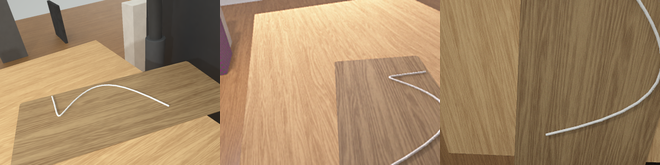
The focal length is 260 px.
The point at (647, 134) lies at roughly 425 mm from the camera.
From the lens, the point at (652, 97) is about 401 mm away.
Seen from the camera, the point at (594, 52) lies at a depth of 405 mm.
